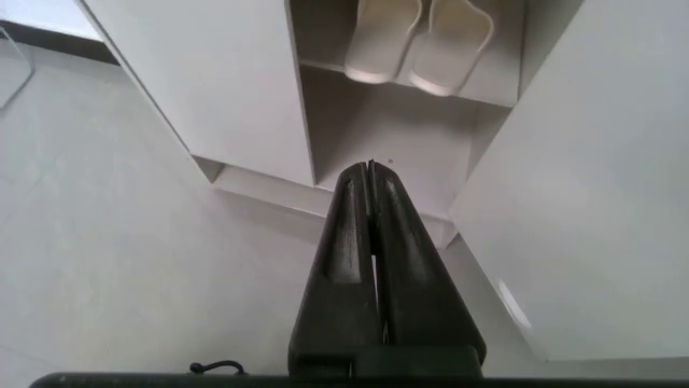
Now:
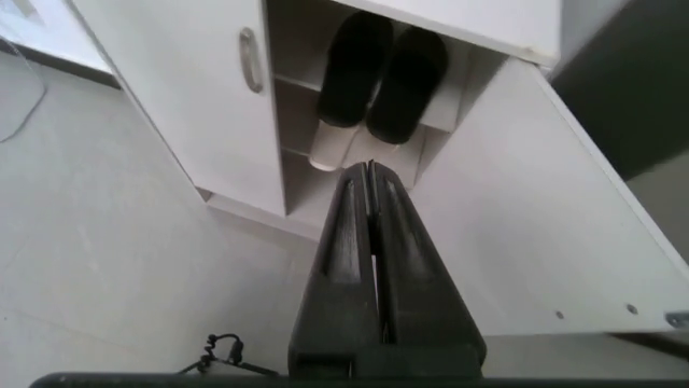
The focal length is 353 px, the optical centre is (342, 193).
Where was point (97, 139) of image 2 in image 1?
[89, 122]
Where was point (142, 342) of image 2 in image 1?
[125, 367]
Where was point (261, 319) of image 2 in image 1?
[282, 333]
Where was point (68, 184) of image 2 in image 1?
[53, 175]
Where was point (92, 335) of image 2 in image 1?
[61, 359]
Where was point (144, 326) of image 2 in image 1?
[129, 345]
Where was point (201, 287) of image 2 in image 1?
[204, 291]
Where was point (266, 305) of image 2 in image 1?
[289, 313]
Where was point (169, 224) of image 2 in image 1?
[166, 214]
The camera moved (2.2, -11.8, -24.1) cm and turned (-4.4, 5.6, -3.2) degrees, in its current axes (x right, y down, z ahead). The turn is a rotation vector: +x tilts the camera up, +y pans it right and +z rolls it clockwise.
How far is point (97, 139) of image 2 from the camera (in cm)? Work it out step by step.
Same point in image 1: (89, 122)
Lens distortion: small
Corrected for the turn = (89, 122) rotated by (4.4, -5.6, 3.2) degrees = (32, 70)
Disparity in y = 70 - 139 = -69 px
Pixels from centre = 70 - 193 = -123 px
Depth = (focal length · move down - pixels from centre · move ahead) / disparity = (353 · (-11.8) - (-123) · (-24.1)) / (-69) = (-4165.4 - 2964.3) / (-69) = -7129.7 / (-69) = 103.3 cm
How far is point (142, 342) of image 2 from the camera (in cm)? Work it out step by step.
Same point in image 1: (125, 367)
Lens distortion: small
Corrected for the turn = (125, 367) rotated by (4.4, -5.6, 3.2) degrees = (74, 331)
Disparity in x = 74 - 142 = -68 px
Pixels from centre = 74 - 342 = -268 px
Depth = (focal length · move right - pixels from centre · move ahead) / disparity = (353 · 2.2 - (-268) · (-24.1)) / (-68) = (776.6 - 6458.8) / (-68) = -5682.2 / (-68) = 83.6 cm
